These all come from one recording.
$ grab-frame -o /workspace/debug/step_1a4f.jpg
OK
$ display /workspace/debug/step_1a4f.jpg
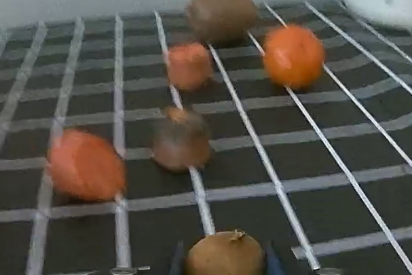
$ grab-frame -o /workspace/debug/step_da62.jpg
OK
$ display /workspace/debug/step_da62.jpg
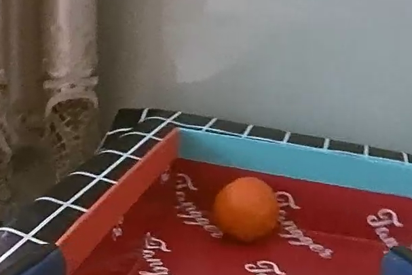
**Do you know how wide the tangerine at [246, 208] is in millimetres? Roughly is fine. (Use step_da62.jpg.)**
The tangerine at [246, 208] measures 40 mm across.

